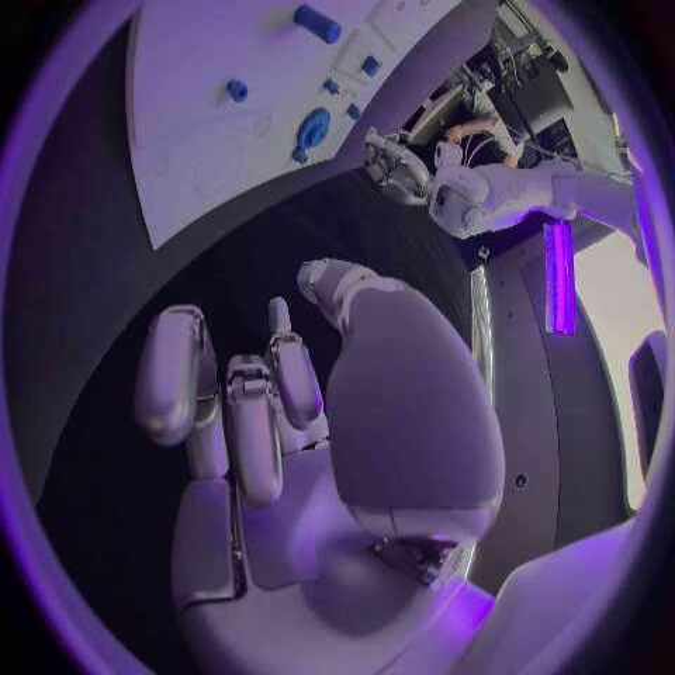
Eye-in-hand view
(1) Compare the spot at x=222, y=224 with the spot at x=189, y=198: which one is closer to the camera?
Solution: spot at x=189, y=198
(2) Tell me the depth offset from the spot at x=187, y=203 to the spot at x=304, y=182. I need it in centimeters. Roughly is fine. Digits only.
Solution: 23
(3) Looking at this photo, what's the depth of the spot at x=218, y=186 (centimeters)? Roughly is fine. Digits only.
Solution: 17
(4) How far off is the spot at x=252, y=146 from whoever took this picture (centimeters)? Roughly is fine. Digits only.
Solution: 17
